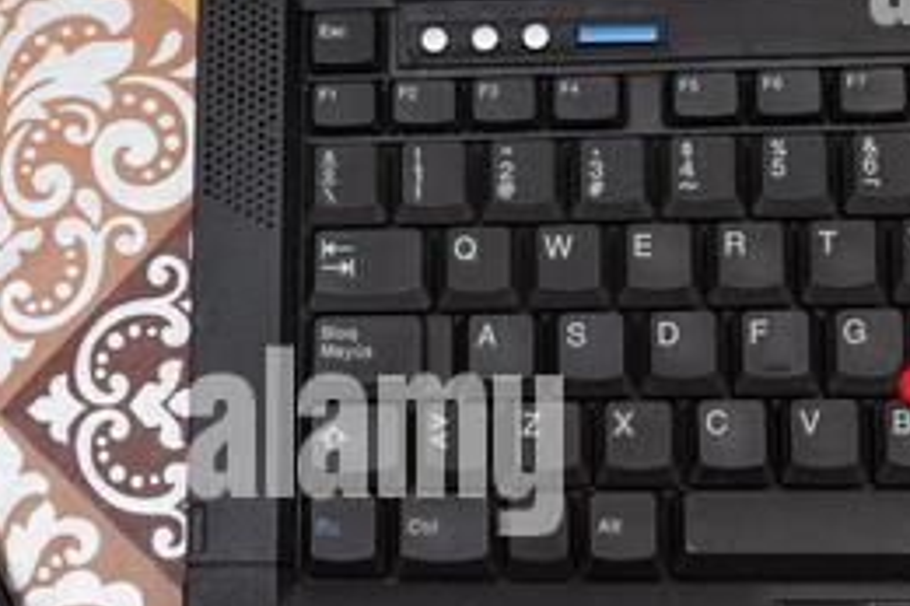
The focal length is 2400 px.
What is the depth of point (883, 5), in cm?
52.2
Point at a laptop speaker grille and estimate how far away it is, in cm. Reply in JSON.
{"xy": [243, 106], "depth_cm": 53.1}
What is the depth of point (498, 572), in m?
0.513
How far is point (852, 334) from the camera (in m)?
0.511
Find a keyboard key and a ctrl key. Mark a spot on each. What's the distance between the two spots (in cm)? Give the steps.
Keyboard key: pixel (369, 271), depth: about 52.0 cm
Ctrl key: pixel (446, 537), depth: about 51.1 cm
Gap across the image: about 6.0 cm
Depth gap = 52.0 - 51.1 = 0.9 cm
Total distance = sqrt(gap across the image^2 + depth gap^2) = sqrt(6.0^2 + 0.9^2) = 6.1 cm
